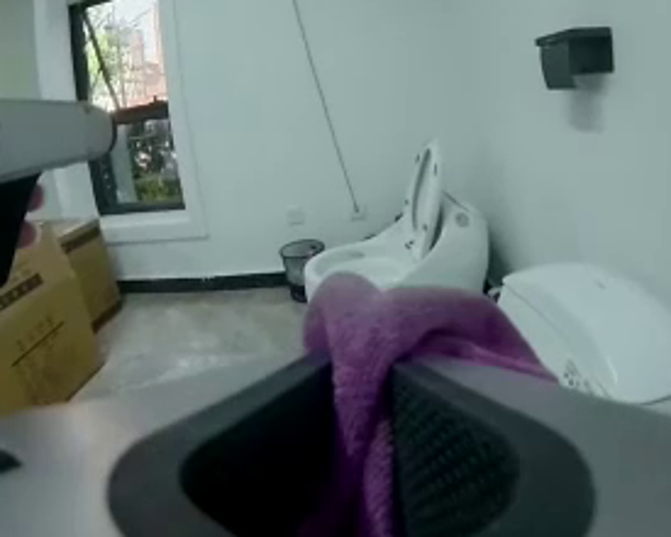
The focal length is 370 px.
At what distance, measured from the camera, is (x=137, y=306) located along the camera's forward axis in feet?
6.712

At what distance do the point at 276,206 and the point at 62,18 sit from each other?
1.855m

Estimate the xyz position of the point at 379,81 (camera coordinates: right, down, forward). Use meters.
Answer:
(0.219, -0.926, 1.666)

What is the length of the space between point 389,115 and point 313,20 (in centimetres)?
63.1

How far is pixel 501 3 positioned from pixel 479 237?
33.18 inches

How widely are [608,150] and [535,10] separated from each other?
50.5cm

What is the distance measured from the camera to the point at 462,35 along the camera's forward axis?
141.7 cm

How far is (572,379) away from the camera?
0.497 meters

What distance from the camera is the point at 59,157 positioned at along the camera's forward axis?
0.443 feet

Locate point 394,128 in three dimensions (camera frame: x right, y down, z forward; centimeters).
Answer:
(30.0, -70.7, 176.1)

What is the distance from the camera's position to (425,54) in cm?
158.9

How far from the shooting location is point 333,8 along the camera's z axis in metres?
1.522

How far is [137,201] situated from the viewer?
2287 millimetres

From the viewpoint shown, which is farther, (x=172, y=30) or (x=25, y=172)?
(x=172, y=30)

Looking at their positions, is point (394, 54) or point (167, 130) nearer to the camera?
point (394, 54)

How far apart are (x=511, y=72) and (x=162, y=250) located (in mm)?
2032

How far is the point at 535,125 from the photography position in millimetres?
1017

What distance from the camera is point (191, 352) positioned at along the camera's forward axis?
65.00 inches

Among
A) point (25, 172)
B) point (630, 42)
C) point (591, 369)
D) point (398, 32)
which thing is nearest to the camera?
point (25, 172)

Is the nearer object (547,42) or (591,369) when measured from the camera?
(591,369)

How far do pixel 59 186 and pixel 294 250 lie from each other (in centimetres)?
153.0

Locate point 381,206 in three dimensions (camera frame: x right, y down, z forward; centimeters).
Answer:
(24.9, -32.7, 194.5)

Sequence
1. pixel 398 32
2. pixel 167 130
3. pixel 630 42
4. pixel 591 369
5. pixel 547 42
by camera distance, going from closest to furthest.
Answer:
pixel 591 369, pixel 630 42, pixel 547 42, pixel 398 32, pixel 167 130
